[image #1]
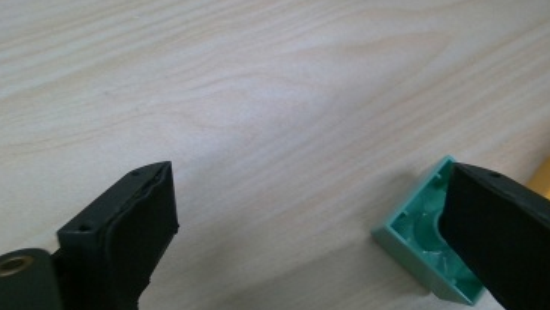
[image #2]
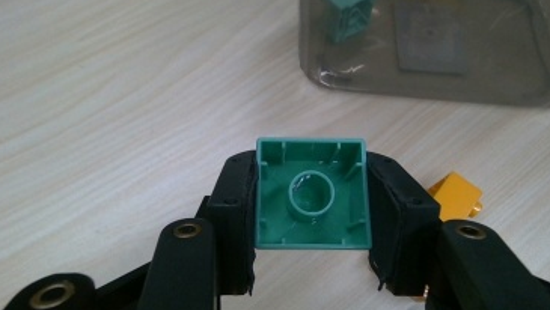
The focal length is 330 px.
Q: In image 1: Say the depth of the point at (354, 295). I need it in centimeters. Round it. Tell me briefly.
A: Somewhere near 11 cm.
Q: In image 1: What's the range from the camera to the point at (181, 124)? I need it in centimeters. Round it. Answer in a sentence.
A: I'd estimate 13 cm.
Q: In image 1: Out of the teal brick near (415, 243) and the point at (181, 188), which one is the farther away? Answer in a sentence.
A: I'd go with the point at (181, 188).
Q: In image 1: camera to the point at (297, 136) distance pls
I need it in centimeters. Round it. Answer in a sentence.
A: The camera is 13 cm from the point at (297, 136).
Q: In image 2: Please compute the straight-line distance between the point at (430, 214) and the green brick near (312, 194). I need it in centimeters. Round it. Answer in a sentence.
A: It's about 4 cm.
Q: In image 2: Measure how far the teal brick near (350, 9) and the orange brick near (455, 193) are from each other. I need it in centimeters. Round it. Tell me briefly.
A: ~15 cm
